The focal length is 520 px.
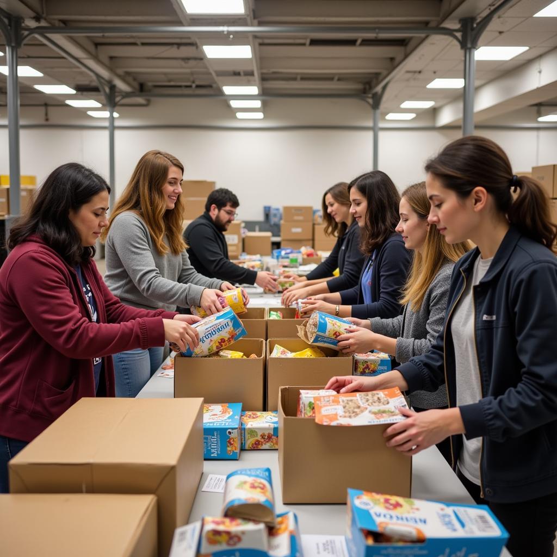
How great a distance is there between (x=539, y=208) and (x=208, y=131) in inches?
395

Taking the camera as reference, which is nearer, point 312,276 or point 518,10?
point 312,276

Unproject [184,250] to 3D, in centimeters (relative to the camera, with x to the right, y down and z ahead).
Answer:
(-49, -14, 270)

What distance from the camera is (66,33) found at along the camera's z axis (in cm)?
525

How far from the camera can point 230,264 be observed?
145 inches

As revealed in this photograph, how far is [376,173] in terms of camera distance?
262cm

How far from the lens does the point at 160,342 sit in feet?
5.33

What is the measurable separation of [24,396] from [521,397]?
1.29m

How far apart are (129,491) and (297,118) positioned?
33.7 ft

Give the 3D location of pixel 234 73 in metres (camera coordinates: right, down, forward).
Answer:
(-0.62, -2.86, 7.30)

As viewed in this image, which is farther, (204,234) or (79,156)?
(79,156)

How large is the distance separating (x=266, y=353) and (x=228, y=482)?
80cm

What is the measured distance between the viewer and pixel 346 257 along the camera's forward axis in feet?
11.0

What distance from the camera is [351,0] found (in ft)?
18.0

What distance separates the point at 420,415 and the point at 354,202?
168 centimetres

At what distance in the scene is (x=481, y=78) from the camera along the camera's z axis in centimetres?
834

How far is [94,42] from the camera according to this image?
6988 mm

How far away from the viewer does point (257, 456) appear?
1.50m

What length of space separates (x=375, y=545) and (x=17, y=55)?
5.83 meters

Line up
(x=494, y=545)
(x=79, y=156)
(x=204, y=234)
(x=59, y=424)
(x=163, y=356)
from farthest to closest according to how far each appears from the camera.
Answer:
(x=79, y=156) → (x=204, y=234) → (x=163, y=356) → (x=59, y=424) → (x=494, y=545)

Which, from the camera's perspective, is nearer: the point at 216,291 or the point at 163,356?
the point at 216,291

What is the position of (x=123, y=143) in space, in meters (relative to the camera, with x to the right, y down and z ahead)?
(-3.16, -2.75, 10.62)

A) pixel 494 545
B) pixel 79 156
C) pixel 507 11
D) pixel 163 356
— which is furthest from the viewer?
pixel 79 156
